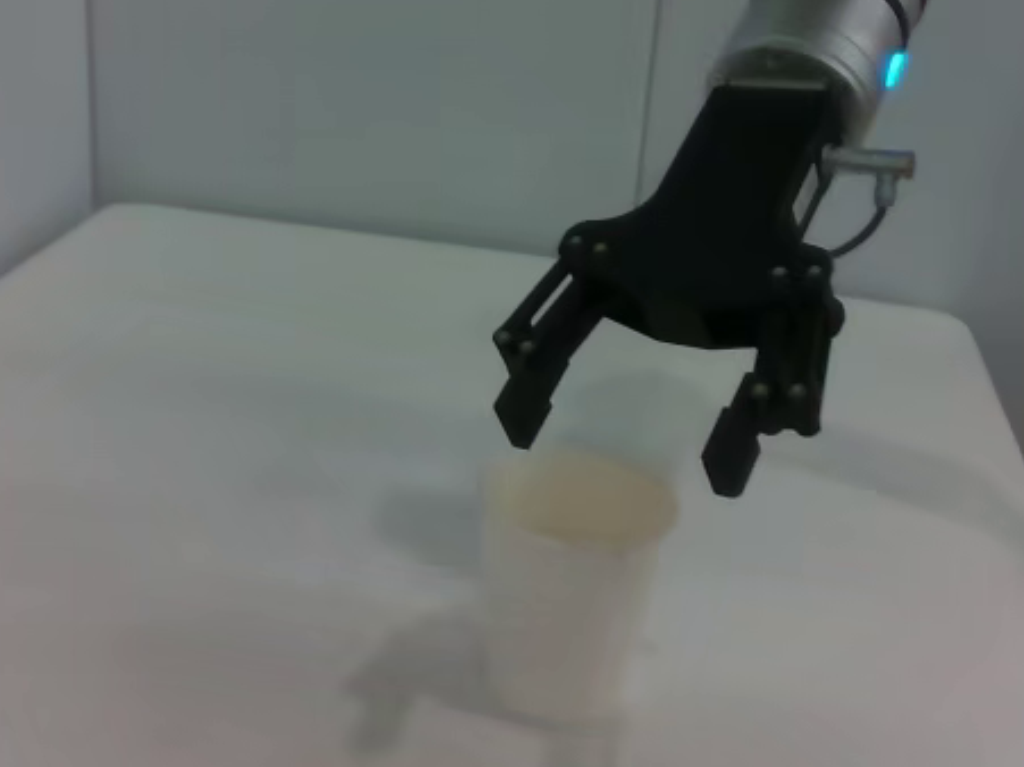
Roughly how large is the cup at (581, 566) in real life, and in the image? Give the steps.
True size ≈ 9.4 cm
Opposite edges: (581, 452), (581, 722)
Size in pixels = 722 - 452 = 270 px
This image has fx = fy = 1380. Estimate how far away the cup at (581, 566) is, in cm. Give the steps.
Distance = focal length * true size / size in pixels = 1380 * 9.4 / 270 = 48.0 cm
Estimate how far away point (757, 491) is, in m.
0.654
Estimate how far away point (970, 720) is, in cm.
51.2
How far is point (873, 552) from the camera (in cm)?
61.3
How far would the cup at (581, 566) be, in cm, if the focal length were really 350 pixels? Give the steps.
Distance = focal length * true size / size in pixels = 350 * 9.4 / 270 = 12.2 cm
